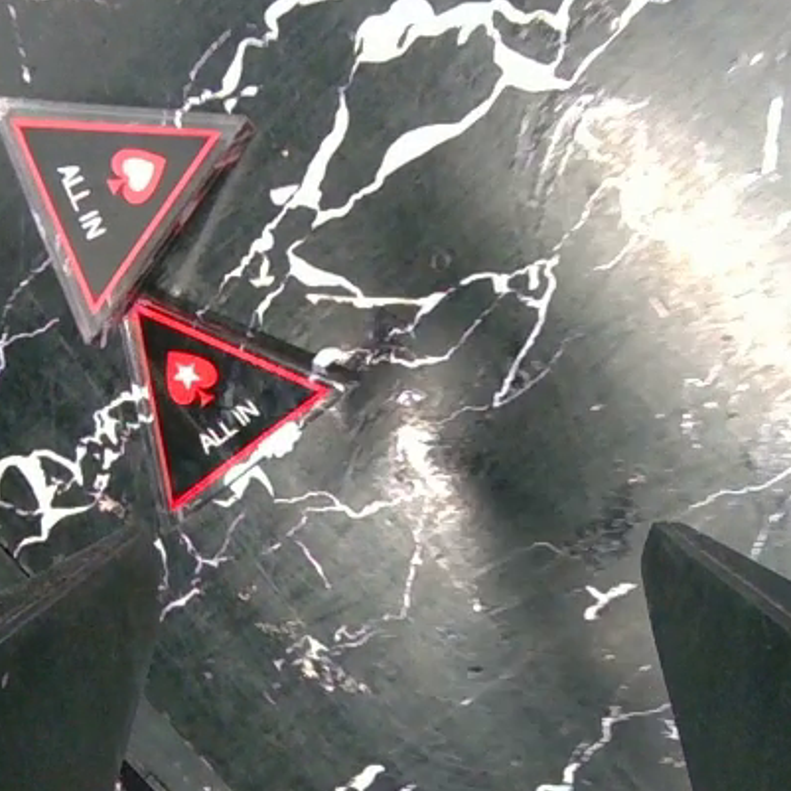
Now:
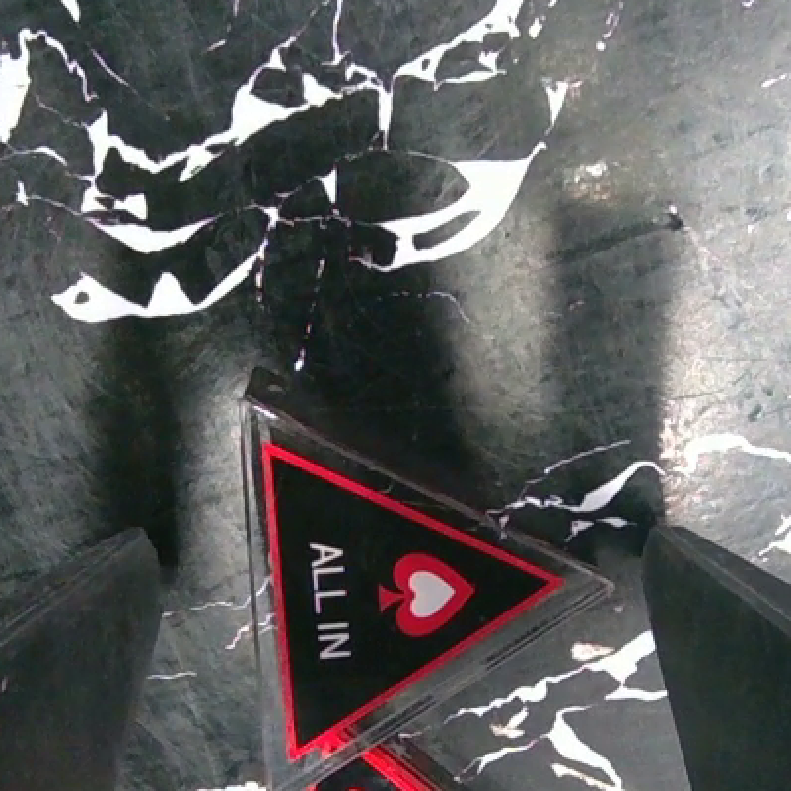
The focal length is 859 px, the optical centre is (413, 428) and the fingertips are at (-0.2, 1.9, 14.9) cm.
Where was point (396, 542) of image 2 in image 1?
[108, 148]
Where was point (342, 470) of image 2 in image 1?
[61, 117]
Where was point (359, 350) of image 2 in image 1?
[52, 49]
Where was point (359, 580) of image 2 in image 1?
[95, 181]
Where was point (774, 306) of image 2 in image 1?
out of view
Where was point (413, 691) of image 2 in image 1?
[156, 243]
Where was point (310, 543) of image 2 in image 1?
[57, 168]
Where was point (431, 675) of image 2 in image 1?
[161, 226]
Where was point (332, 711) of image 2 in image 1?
[108, 272]
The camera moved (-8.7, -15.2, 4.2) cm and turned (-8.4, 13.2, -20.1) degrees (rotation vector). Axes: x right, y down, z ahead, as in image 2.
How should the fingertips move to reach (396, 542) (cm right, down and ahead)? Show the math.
Same point in image 1: (108, 148)
Lens distortion: small
Corrected for the turn = (108, 148) rotated by (8.4, -13.2, 20.1) degrees = (-1, -183)
Shift in y = -183 − 542 = -725 px
Pixels from centre = -183 − 428 = -611 px
Depth = (focal length × move down − pixels from centre × move ahead) ÷ shift = (859 × (-15.2) − (-611) × 4.2) ÷ (-725) = (-13056.8 − (-2566.2)) ÷ (-725) = -10490.6 ÷ (-725) = 14.5 cm
Right of the camera = (x − centre x) × depth ÷ focal length = (396 − 413) × 14.5 ÷ 859 = -0.3 cm
Down from the camera = (y − centre y) × depth ÷ focal length = (542 − 428) × 14.5 ÷ 859 = 1.9 cm
From the fingertips = (right, down, depth) − fingertips = (-0.3, 1.9, 14.5) − (-0.2, 1.9, 14.9) = (-0.1, 0.0, -0.4) cm
Between the fingers? yes
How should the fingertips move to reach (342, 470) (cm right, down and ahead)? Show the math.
Same point in image 1: (61, 117)
Lens distortion: small
Corrected for the turn = (61, 117) rotated by (8.4, -13.2, 20.1) degrees = (-48, -249)
Shift in y = -249 − 470 = -719 px
Pixels from centre = -249 − 428 = -677 px
Depth = (focal length × move down − pixels from centre × move ahead) ÷ shift = (859 × (-15.2) − (-677) × 4.2) ÷ (-719) = (-13056.8 − (-2843.4)) ÷ (-719) = -10213.4 ÷ (-719) = 14.2 cm
Right of the camera = (x − centre x) × depth ÷ focal length = (342 − 413) × 14.2 ÷ 859 = -1.2 cm
Down from the camera = (y − centre y) × depth ÷ focal length = (470 − 428) × 14.2 ÷ 859 = 0.7 cm
From the fingertips = (right, down, depth) − fingertips = (-1.2, 0.7, 14.2) − (-0.2, 1.9, 14.9) = (-1.0, -1.2, -0.7) cm
Between the fingers? maybe
